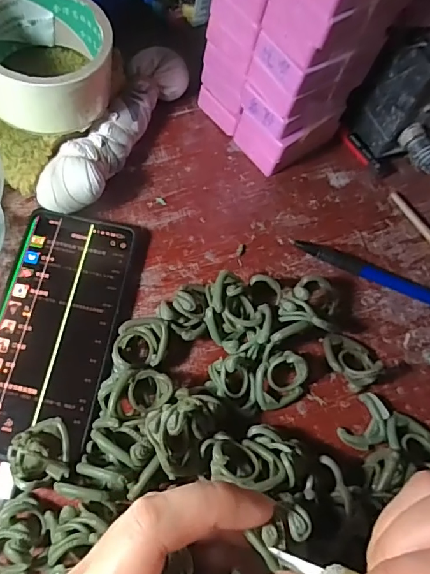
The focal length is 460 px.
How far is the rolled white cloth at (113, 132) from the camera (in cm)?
33.7
